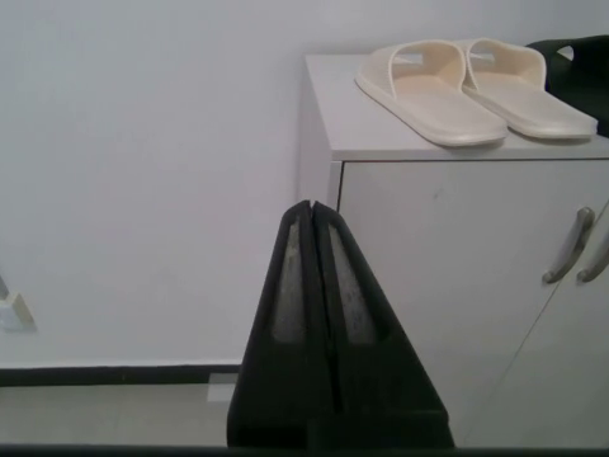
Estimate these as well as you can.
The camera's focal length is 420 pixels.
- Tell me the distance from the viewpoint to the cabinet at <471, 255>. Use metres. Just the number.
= 0.456
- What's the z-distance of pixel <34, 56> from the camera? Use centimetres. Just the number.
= 56.6
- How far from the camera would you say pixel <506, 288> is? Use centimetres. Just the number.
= 49.8
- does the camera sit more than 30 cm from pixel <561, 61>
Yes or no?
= Yes
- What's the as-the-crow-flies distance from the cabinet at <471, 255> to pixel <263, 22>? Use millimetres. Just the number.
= 420
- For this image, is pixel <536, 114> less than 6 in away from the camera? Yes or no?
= No
